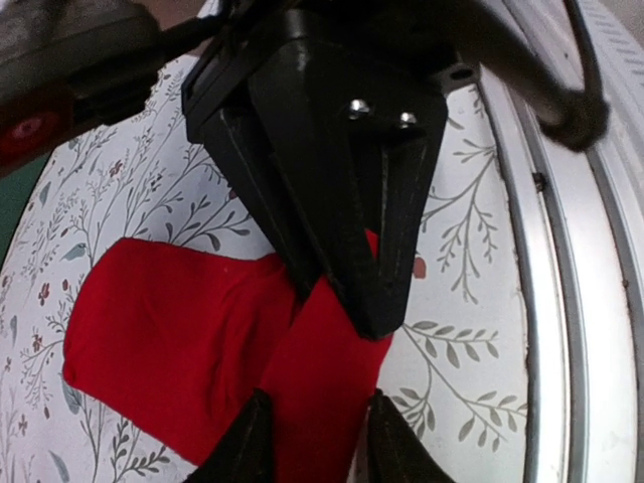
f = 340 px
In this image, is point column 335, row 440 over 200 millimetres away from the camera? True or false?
False
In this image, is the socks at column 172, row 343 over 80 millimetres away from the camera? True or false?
True
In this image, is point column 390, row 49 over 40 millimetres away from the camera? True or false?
True
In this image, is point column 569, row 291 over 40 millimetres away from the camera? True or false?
True
